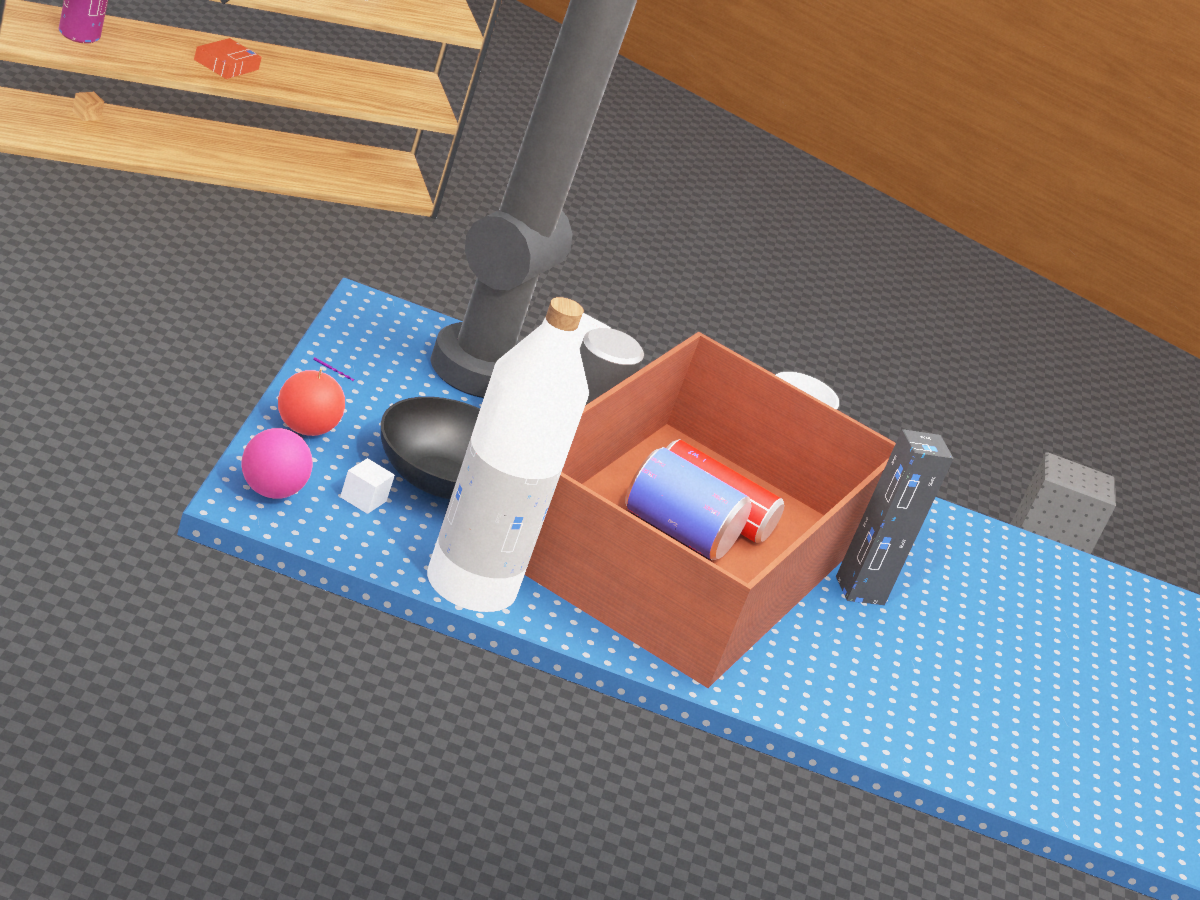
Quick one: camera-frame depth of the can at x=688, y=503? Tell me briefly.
Depth: 223 cm.
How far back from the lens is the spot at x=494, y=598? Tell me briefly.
Depth: 207 cm.
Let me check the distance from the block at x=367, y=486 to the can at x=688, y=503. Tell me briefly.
About 32 cm.
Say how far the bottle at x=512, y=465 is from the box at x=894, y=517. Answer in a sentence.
The distance is about 45 cm.
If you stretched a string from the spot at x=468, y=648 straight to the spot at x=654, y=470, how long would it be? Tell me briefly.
About 98 cm apart.
